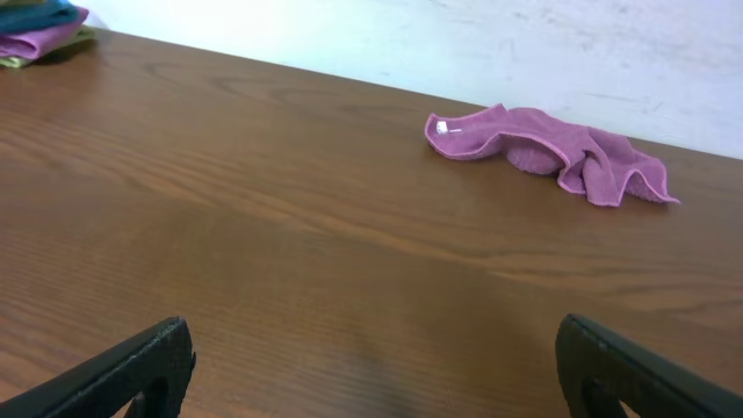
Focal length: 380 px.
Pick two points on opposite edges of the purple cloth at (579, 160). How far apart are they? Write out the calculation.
Actual size ≈ 28.7 cm
Endpoints: (431, 115), (665, 187)
Size in the image = √((665 − 431)² + (187 − 115)²) = 245 px
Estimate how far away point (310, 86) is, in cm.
56.2
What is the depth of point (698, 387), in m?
0.06
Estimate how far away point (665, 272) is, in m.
0.35
